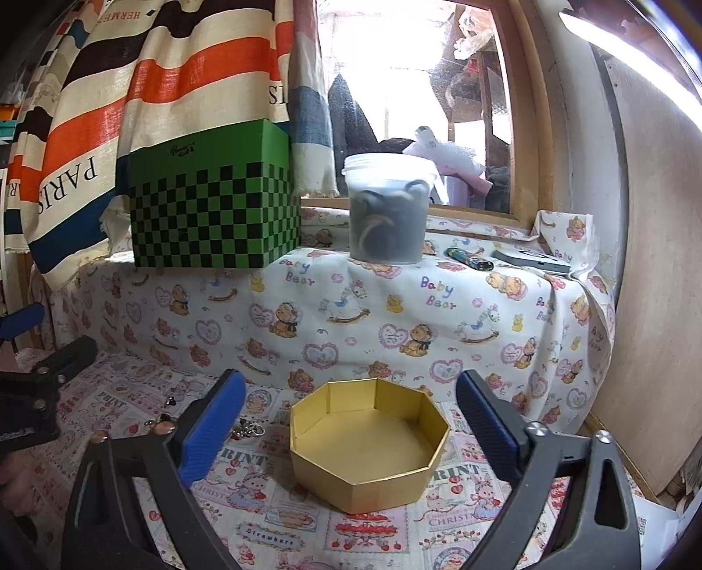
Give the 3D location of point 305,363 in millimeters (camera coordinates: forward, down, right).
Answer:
(272, 71, -48)

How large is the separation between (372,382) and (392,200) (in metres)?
0.172

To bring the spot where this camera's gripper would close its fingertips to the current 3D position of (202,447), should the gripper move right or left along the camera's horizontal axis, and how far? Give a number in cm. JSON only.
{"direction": "left", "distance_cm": 4.7}

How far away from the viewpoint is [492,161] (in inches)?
15.96

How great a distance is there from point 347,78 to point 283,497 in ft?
2.456

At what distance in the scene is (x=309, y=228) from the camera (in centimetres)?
34.1

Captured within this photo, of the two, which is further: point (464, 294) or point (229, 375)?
point (464, 294)

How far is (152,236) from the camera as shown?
221 mm

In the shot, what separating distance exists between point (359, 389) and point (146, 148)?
13.14 inches

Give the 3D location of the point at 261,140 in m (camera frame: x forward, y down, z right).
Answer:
(0.187, -0.128, -0.074)

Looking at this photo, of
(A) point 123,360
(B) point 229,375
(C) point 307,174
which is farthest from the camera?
(A) point 123,360

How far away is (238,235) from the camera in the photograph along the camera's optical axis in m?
0.216

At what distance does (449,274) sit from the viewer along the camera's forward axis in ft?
0.774

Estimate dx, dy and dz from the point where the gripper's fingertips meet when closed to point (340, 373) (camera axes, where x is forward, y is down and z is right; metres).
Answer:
(0.145, 0.045, -0.013)

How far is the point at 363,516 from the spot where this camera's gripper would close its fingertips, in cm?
11.7

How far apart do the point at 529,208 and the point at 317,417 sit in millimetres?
423

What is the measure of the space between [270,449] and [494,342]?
0.768ft

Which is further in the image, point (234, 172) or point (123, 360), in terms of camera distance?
point (123, 360)

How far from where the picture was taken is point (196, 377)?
0.278m

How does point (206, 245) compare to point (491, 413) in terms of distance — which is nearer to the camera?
point (491, 413)

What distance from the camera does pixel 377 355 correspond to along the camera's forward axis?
0.866 feet

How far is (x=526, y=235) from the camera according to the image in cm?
34.2

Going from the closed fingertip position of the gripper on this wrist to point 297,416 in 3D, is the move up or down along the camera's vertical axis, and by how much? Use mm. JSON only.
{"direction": "down", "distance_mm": 65}

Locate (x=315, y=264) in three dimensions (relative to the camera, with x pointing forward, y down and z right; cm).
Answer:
(24.5, -2.9, -3.3)

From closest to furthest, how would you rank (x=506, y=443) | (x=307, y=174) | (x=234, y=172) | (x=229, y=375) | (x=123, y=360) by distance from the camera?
(x=506, y=443)
(x=229, y=375)
(x=234, y=172)
(x=307, y=174)
(x=123, y=360)

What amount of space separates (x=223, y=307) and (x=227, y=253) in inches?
2.67

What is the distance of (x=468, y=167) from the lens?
0.381 meters
